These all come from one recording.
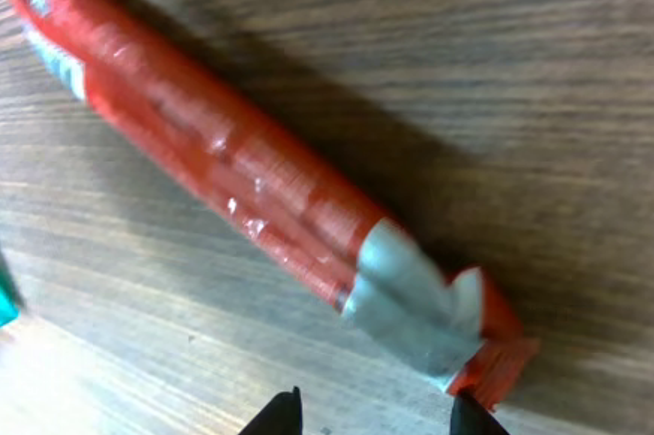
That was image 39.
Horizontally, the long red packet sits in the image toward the right.
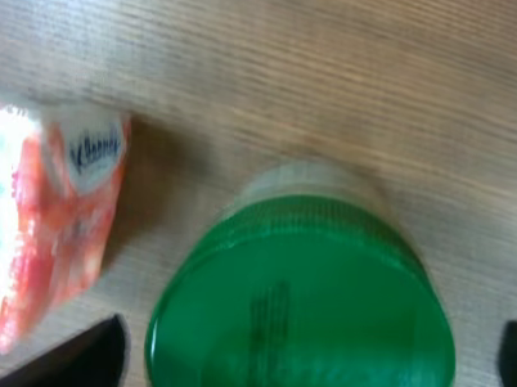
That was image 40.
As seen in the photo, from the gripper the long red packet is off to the left.
